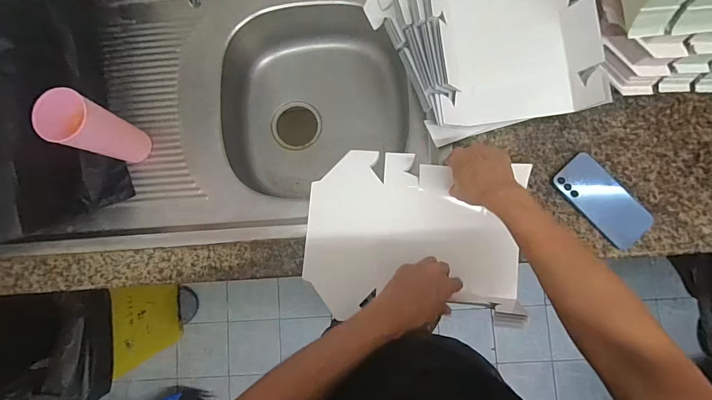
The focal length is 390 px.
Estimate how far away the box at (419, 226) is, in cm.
62.7
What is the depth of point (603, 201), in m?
0.626
